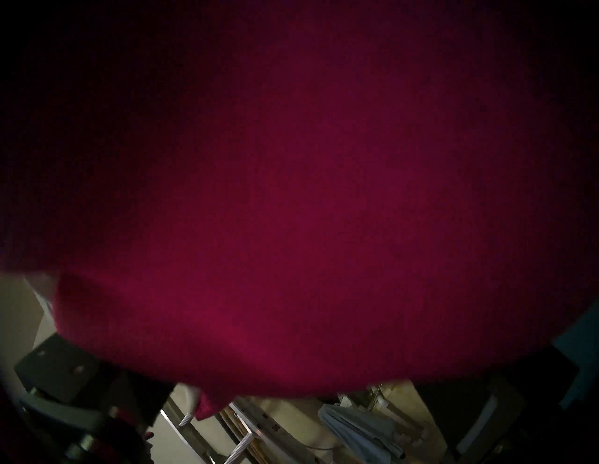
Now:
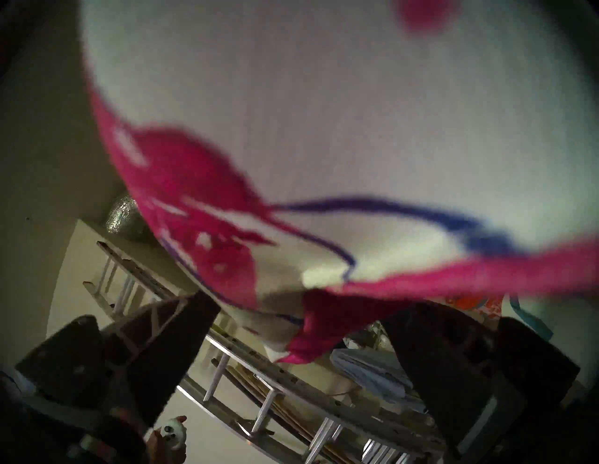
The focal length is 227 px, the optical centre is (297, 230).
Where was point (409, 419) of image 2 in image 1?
out of view
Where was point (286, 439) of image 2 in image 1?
out of view
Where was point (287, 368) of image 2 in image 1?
[270, 414]
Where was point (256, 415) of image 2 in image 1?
[230, 451]
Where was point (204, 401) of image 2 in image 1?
[180, 426]
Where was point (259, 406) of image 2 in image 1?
[236, 444]
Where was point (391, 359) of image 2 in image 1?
[384, 423]
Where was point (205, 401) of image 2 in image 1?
[181, 426]
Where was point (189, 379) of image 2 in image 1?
[170, 400]
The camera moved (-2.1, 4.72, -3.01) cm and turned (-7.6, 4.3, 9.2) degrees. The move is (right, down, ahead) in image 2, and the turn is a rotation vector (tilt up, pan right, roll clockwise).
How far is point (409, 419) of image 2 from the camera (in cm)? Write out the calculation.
Same point in image 1: out of view, so can't triangulate
Estimated depth ≈ 108.3 cm
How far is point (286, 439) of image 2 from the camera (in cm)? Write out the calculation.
Same point in image 1: out of view, so can't triangulate
Estimated depth ≈ 109.9 cm
